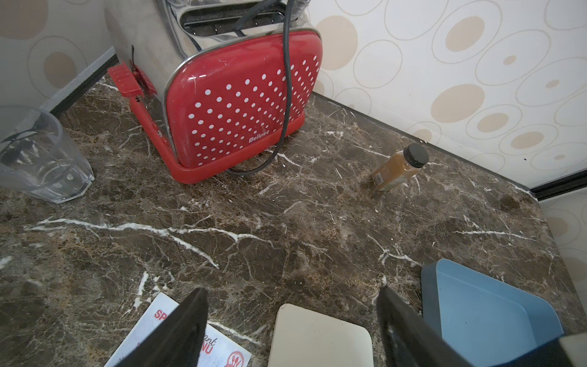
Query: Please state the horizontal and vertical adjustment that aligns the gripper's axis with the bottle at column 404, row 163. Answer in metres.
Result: Right: 0.206 m, then down: 0.051 m.
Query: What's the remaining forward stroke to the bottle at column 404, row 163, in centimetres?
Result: Approximately 28.4 cm.
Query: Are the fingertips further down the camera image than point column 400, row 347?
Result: No.
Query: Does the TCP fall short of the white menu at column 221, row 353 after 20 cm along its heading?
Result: No.
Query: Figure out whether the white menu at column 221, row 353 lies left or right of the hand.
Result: Left.
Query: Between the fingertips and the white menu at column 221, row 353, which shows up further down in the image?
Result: The white menu at column 221, row 353.
